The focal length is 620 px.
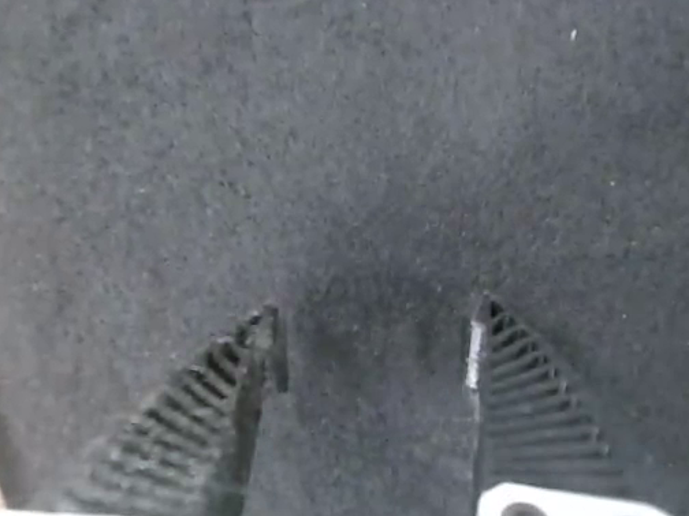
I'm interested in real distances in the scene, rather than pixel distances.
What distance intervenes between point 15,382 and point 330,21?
10.2 cm

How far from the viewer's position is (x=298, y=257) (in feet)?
0.428

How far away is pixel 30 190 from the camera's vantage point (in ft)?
0.420

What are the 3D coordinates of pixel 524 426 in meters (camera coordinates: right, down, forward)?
(0.027, 0.025, 0.095)

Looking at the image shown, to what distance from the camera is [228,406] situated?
0.311 ft

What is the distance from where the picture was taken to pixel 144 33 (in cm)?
12.4

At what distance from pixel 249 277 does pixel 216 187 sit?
2.0 centimetres

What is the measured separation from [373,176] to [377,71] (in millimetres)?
21

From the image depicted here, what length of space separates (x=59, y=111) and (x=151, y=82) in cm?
2.0

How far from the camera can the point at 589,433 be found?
9.4 cm

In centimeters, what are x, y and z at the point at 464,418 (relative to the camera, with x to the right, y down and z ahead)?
(2.6, 3.5, 13.6)

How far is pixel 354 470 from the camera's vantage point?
0.452 ft

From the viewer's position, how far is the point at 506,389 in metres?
0.102

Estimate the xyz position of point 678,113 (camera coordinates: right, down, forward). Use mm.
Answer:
(68, -29, 127)

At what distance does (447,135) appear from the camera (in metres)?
0.127

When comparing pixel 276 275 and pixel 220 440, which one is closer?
pixel 220 440

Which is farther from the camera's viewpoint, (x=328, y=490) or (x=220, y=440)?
(x=328, y=490)

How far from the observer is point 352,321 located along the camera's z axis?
133 millimetres

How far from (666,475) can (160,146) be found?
0.425 feet

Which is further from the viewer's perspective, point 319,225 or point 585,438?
point 319,225

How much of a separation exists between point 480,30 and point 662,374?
8.2cm
